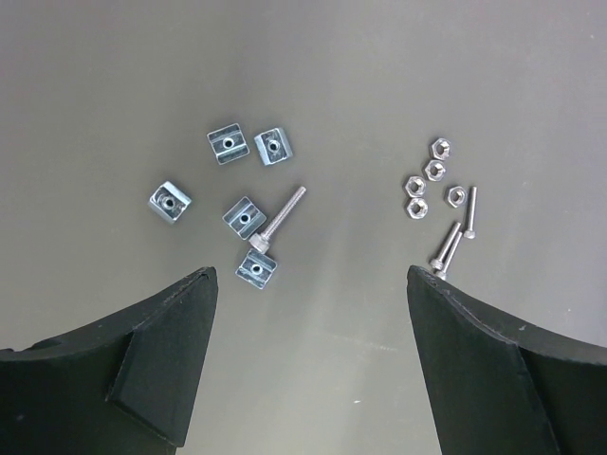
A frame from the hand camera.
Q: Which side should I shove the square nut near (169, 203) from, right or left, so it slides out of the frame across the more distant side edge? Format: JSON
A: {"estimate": "left"}
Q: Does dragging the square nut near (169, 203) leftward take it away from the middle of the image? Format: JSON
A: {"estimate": "yes"}
